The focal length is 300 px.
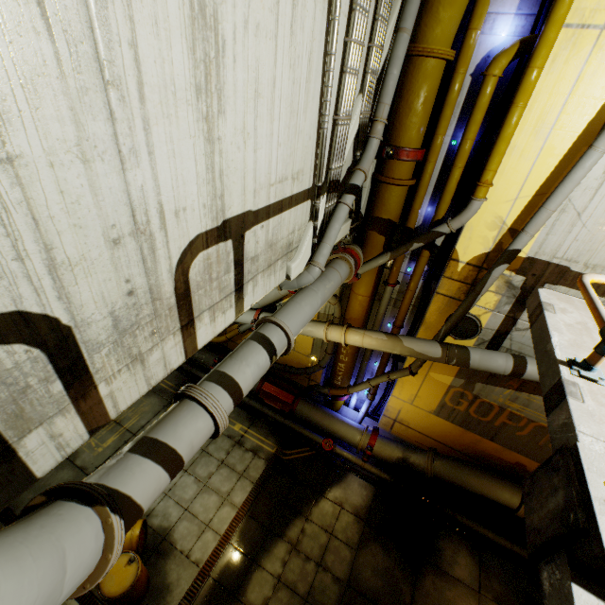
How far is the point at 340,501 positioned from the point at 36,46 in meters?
10.6

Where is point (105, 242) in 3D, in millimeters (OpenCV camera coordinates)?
(-1320, -402, 2025)

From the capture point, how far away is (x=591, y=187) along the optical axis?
5340 millimetres

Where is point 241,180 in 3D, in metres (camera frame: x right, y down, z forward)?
(-0.61, -1.23, 3.04)

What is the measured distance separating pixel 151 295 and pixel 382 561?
9.28 m

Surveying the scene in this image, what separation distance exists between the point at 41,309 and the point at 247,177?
2.10 metres

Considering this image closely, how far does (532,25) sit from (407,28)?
2.15m

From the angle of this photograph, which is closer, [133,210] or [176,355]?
[133,210]

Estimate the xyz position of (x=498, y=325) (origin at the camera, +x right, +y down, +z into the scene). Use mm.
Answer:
(4681, 553, 7219)

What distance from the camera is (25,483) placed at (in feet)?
6.97

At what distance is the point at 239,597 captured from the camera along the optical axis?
7.05 metres

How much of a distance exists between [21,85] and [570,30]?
23.1ft

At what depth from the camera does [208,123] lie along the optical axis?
7.98 ft

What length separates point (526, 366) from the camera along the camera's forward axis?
20.4 ft

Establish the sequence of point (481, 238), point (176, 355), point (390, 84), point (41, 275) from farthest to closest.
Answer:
point (481, 238)
point (390, 84)
point (176, 355)
point (41, 275)

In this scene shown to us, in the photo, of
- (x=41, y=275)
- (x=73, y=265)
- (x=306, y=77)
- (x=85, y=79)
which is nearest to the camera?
(x=85, y=79)

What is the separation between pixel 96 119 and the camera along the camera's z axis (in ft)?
5.67

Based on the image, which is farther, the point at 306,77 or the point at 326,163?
the point at 326,163

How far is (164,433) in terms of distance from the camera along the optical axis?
2709 mm

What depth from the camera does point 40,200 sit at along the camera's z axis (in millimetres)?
1627

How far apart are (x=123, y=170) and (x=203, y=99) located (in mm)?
879

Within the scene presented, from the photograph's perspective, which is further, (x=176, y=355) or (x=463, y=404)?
(x=463, y=404)

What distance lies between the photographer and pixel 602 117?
489cm
